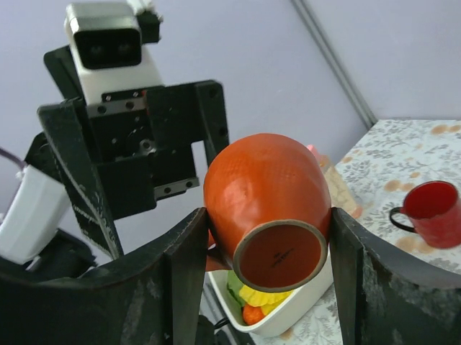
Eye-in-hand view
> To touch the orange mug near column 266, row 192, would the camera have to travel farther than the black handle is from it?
No
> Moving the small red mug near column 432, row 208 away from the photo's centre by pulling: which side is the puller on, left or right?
Right
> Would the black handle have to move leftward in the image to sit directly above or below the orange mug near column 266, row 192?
Yes
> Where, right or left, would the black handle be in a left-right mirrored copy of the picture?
Left
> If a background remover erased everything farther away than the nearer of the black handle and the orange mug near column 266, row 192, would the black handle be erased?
Yes
